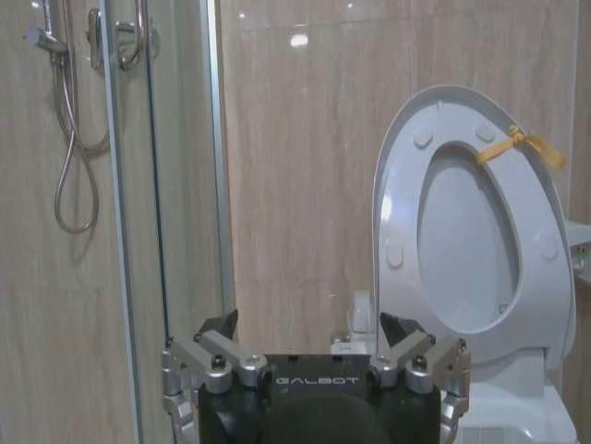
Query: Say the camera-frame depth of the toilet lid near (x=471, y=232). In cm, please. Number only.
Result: 66.2
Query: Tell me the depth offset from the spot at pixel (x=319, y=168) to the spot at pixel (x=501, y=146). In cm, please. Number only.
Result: -32.7
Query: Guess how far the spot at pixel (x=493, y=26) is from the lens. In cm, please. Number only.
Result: 89.8
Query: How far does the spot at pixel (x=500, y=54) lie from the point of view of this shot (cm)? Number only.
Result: 90.0
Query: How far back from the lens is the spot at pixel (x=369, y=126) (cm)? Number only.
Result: 94.0
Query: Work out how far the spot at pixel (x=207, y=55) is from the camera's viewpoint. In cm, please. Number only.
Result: 90.4
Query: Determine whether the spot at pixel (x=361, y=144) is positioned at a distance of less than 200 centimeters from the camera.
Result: Yes
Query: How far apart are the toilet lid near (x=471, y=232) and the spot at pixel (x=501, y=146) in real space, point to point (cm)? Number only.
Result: 14.9
